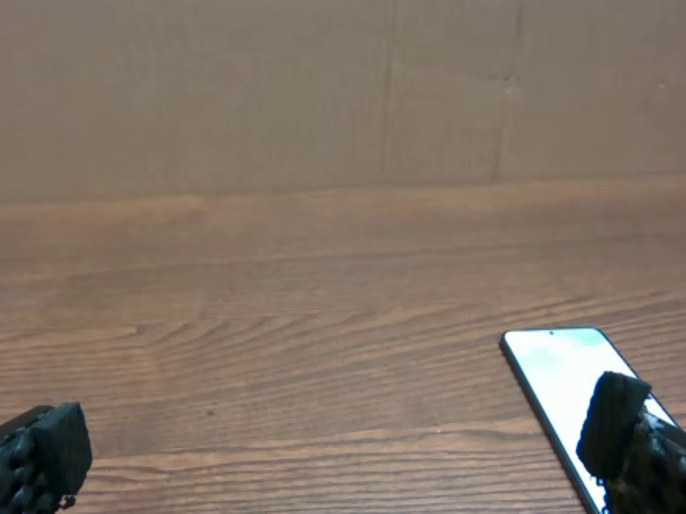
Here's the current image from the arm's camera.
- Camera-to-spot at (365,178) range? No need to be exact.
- 63 cm
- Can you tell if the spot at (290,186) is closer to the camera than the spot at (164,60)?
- no
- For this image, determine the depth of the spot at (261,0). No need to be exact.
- 52 cm
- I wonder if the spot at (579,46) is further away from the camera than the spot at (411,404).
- yes
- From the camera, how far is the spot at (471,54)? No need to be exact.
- 58 cm
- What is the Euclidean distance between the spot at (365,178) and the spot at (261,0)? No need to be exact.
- 23 cm
